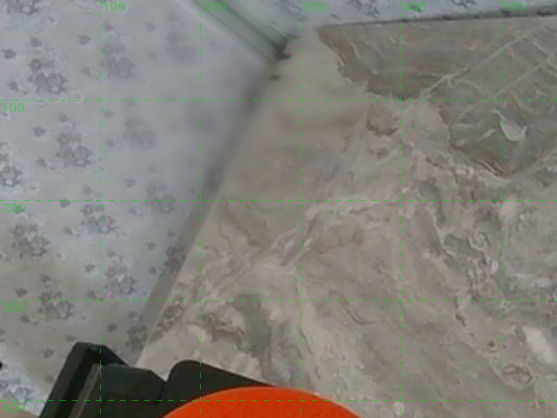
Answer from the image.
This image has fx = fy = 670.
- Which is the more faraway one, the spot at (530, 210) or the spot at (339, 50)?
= spot at (339, 50)
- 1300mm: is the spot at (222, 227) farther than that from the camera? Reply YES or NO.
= NO
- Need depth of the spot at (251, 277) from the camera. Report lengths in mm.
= 703
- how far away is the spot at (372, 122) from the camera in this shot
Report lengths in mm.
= 678
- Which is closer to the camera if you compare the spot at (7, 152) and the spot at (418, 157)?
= spot at (418, 157)
